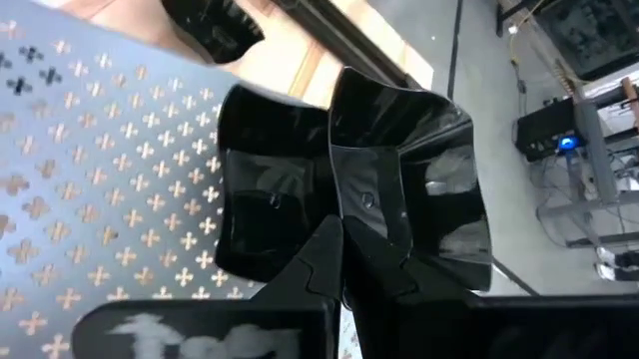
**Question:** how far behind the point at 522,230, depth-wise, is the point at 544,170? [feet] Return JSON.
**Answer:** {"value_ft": 1.7}

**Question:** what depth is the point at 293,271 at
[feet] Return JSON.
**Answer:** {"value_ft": 0.2}

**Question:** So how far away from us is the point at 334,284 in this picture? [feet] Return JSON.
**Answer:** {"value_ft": 0.2}

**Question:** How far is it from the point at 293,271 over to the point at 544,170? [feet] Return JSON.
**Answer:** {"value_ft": 11.2}

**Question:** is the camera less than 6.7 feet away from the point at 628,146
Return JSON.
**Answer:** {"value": false}

